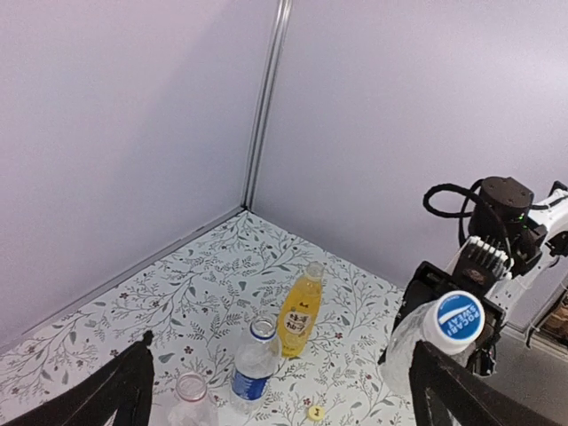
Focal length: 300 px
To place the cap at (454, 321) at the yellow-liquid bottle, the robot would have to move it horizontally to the left in the image.
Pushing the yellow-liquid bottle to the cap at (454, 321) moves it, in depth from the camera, closer
